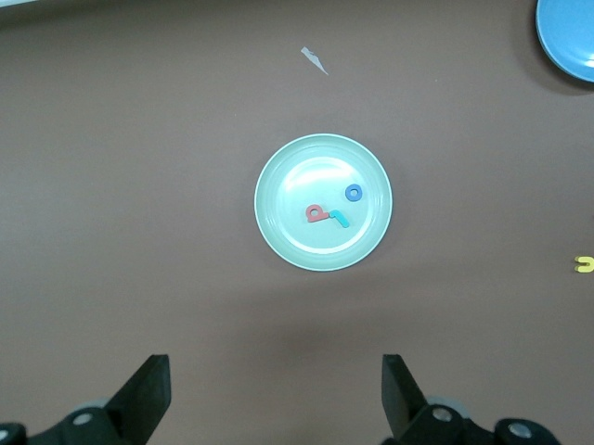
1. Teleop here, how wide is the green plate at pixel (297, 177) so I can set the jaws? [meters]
0.199
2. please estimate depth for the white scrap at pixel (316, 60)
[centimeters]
53.4
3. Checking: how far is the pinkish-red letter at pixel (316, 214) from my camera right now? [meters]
0.538
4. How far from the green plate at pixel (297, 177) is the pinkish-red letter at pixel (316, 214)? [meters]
0.062
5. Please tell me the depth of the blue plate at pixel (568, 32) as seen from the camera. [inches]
20.1
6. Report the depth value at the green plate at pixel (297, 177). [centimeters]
53.6
